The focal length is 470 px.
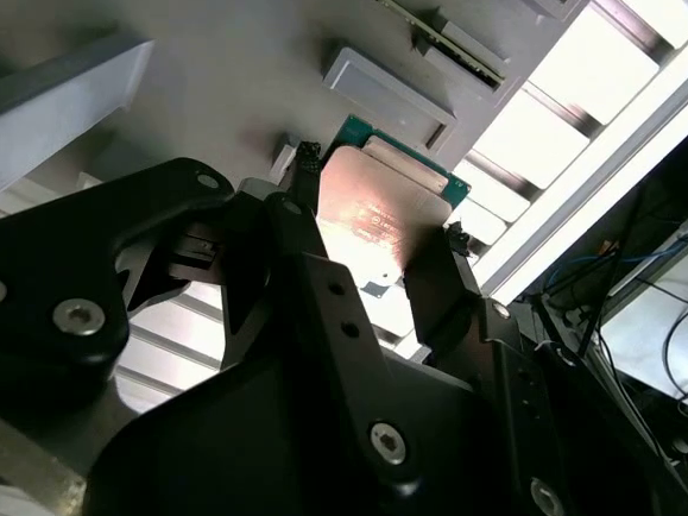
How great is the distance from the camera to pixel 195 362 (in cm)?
30.7

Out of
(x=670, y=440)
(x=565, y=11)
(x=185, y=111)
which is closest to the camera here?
(x=565, y=11)

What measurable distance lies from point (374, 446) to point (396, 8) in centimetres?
15.6

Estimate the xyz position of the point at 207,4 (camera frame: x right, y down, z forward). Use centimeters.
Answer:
(-5.4, -10.1, 18.2)

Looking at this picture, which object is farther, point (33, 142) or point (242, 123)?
point (242, 123)

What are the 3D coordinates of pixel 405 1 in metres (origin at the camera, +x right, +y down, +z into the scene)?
(0.024, -0.100, 0.182)

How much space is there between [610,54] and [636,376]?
1443 mm

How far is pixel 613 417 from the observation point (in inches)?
3.76

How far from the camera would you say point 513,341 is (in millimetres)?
109

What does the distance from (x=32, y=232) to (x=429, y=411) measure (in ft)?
0.230

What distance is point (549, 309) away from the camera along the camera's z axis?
1343 mm

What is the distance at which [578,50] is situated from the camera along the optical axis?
0.199 metres

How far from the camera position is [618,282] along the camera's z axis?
106.7 cm

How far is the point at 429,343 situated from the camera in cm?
13.4

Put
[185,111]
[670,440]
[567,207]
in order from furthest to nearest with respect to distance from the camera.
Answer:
1. [670,440]
2. [567,207]
3. [185,111]

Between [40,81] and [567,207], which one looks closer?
[40,81]

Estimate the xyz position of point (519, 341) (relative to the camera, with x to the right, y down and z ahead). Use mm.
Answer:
(41, 19, 111)

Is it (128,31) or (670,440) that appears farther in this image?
(670,440)

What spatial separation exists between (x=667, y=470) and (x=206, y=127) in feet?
0.653

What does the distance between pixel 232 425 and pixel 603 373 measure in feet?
3.916

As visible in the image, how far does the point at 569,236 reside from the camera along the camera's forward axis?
9.93 inches

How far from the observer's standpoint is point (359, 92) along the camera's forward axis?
0.628 feet

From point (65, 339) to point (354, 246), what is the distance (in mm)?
101
